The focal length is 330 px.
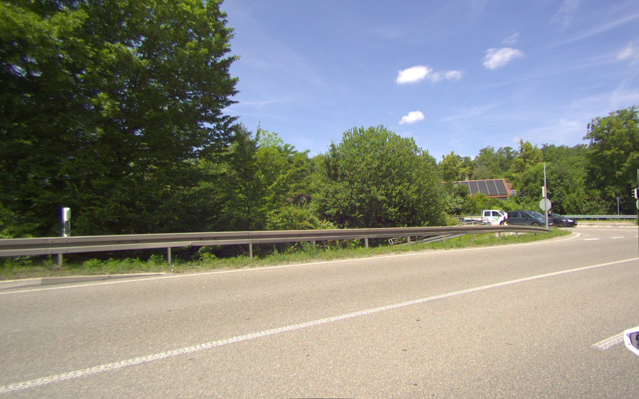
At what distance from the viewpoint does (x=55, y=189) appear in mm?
9015

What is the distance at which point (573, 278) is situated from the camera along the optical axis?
22.2 feet

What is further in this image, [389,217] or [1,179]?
[389,217]

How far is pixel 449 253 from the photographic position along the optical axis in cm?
1024

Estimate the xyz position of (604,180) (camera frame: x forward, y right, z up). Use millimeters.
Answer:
(45808, 39461, 2873)

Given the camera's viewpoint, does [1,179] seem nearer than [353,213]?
Yes

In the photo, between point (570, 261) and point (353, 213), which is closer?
point (570, 261)

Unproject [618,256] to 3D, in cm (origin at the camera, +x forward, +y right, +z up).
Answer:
(992, 899, -158)

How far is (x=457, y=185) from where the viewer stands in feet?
196

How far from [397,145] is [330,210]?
658 cm

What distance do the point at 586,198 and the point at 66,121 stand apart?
58248mm

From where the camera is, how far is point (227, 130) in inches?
486

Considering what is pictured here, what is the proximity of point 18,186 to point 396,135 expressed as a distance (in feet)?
64.7

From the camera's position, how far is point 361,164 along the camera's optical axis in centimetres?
1997

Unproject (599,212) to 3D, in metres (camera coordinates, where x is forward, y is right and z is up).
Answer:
(42.98, 36.44, -1.41)

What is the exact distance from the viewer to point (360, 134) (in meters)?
24.7

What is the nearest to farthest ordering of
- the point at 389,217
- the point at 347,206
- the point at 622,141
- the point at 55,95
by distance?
the point at 55,95 → the point at 347,206 → the point at 389,217 → the point at 622,141

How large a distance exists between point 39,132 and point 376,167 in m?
18.0

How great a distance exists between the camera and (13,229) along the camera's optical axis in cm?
740

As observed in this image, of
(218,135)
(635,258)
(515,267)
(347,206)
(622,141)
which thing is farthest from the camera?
(622,141)

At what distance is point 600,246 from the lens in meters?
12.3

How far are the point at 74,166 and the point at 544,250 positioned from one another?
14622mm

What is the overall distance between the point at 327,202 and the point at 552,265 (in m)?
13.3
